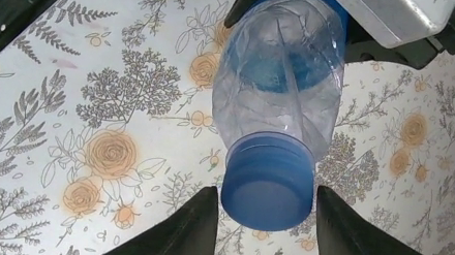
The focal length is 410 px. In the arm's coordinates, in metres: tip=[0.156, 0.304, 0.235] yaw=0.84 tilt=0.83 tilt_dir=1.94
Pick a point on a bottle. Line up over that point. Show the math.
Bottle: at (277, 87)
Where the gripper would land: (266, 196)
Offset right in the image: about 0.017 m
Offset up in the image: about 0.039 m
Image right, in the arm's axes = (cos(yaw), sin(yaw)) = (cos(0.84), sin(0.84)) = (0.667, 0.745)
Image up, in the arm's axes = (-sin(yaw), cos(yaw)) = (-0.745, 0.667)
Move = offset right * image right + offset up * image up = 0.017 * (0.667, 0.745) + 0.039 * (-0.745, 0.667) = (-0.018, 0.039) m
Target = tip + move = (0.156, 0.304) + (-0.018, 0.039) = (0.138, 0.343) m
Distance to move = sqrt((-0.018)^2 + 0.039^2) = 0.043 m
Lined up before the move (within 0.02 m)? 0.043 >= 0.02, so no
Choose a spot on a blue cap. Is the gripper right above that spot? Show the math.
Blue cap: at (268, 178)
Where the gripper would land: (266, 196)
Offset right in the image: about -0.007 m
Offset up in the image: about 0.011 m
Image right, in the arm's axes = (cos(yaw), sin(yaw)) = (cos(0.84), sin(0.84)) = (0.667, 0.745)
Image up, in the arm's axes = (-sin(yaw), cos(yaw)) = (-0.745, 0.667)
Move = offset right * image right + offset up * image up = -0.007 * (0.667, 0.745) + 0.011 * (-0.745, 0.667) = (-0.013, 0.002) m
Target = tip + move = (0.156, 0.304) + (-0.013, 0.002) = (0.143, 0.306) m
Distance to move = sqrt((-0.013)^2 + 0.002^2) = 0.013 m
Lined up (within 0.02 m)? 0.013 < 0.02, so yes
